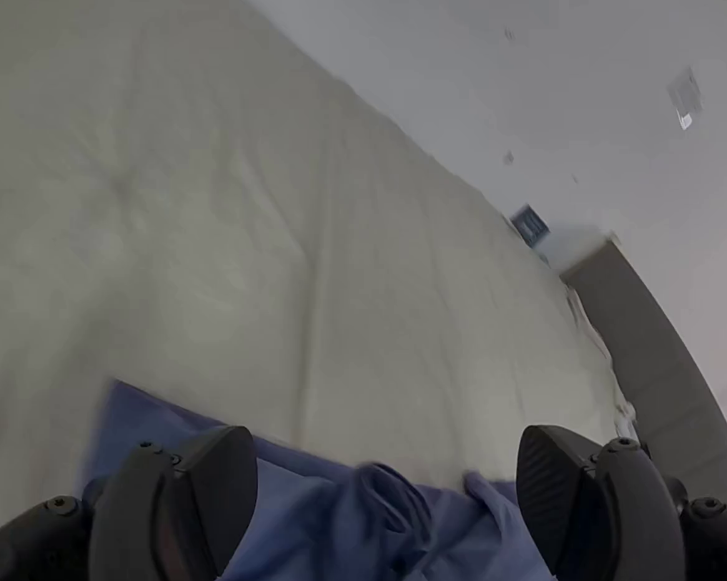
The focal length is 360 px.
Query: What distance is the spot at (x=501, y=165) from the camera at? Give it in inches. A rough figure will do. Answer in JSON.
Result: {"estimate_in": 46}
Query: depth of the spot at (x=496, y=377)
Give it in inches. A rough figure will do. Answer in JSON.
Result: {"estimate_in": 19}
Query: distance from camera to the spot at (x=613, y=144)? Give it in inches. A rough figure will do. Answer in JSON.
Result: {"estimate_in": 42}
